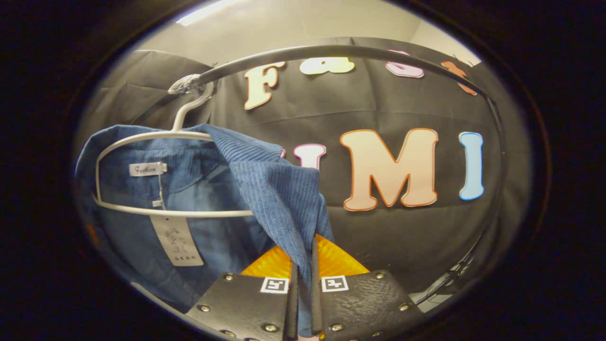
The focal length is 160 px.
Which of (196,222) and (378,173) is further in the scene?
(378,173)

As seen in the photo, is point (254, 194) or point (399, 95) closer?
point (254, 194)

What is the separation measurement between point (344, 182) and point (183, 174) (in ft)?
1.511

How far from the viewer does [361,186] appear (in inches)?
18.61

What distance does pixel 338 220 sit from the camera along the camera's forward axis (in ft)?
1.628

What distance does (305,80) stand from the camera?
1.800ft

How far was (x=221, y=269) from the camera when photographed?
0.139 m

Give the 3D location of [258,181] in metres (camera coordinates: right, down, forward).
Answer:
(-0.034, 0.006, 0.111)

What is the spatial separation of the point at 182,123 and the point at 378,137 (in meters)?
0.508

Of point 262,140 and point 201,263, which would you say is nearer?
point 201,263

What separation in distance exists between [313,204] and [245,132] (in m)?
0.666

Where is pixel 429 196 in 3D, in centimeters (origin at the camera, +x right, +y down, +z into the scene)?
(42.8, 8.8, 37.8)

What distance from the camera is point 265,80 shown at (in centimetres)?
62.7

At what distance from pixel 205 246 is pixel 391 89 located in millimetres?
714

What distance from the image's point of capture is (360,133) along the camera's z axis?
0.464 m

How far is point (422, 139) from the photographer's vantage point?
1.245ft

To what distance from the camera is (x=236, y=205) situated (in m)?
0.162
